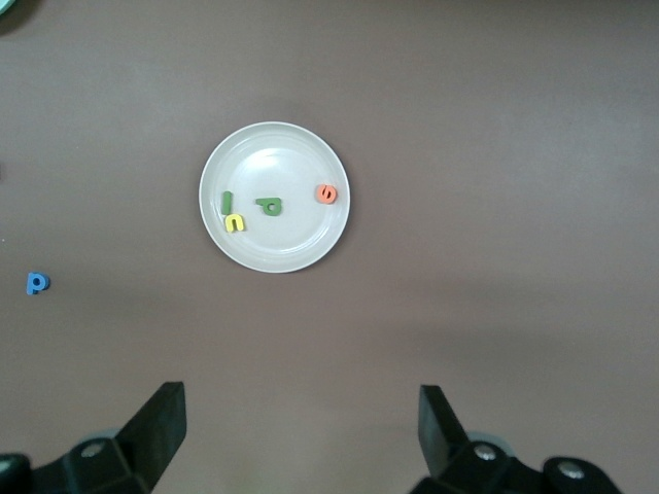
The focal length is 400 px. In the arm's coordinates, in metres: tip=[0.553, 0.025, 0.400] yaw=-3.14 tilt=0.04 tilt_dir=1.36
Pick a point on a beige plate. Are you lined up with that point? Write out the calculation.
Beige plate: at (279, 248)
Spot straight below the gripper: (323, 249)
Gap right in the image ≈ -0.062 m
Gap up in the image ≈ 0.001 m
Image right, in the arm's axes = (cos(yaw), sin(yaw)) = (cos(-3.14), sin(-3.14)) = (-1.000, -0.002)
Image up, in the arm's axes = (-sin(yaw), cos(yaw)) = (0.002, -1.000)
Move = gap right × image right + gap up × image up = -0.062 × (-1.000, -0.002) + 0.001 × (0.002, -1.000) = (0.062, -0.001) m
Goal = tip + move = (0.553, 0.025) + (0.062, -0.001) = (0.615, 0.024) m
Length of the move = √(0.062² + (-0.001)²) = 0.062 m
Lined up (within 0.02 m)? 0.062 ≥ 0.02, so no
